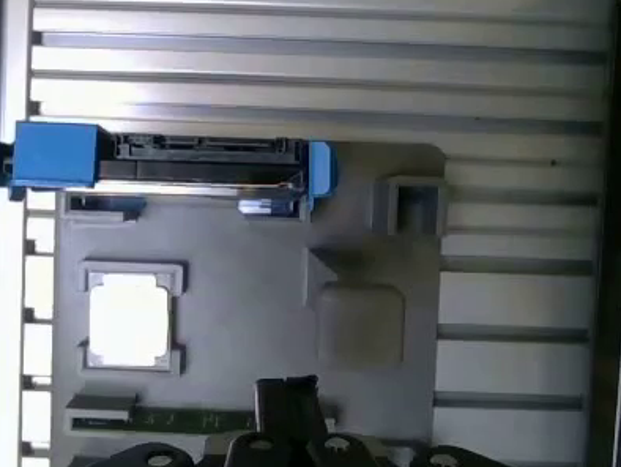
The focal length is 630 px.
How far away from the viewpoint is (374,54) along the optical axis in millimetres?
355

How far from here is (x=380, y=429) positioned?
0.363 meters

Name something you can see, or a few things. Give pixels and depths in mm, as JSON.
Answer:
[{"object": "disk", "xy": [191, 160], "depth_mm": 198}]

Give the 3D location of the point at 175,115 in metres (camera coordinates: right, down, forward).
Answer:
(-0.076, -0.066, 0.345)

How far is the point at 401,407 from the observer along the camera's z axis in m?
0.364

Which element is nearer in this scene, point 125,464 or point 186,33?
point 125,464

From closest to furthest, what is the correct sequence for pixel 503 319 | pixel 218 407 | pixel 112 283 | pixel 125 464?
pixel 125 464 < pixel 112 283 < pixel 218 407 < pixel 503 319

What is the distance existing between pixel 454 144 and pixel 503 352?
0.122 metres

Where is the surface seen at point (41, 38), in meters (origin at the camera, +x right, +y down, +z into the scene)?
(-0.153, -0.111, 0.338)

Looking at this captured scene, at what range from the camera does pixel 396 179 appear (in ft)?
1.031

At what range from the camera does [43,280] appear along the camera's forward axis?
341mm

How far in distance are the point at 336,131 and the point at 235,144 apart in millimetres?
163

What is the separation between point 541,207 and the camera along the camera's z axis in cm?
37.0

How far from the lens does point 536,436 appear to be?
376 mm

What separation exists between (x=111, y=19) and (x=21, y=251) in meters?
0.142

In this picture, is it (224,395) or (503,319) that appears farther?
(503,319)

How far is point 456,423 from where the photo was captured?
37.3 cm

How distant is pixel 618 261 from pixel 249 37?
237 mm
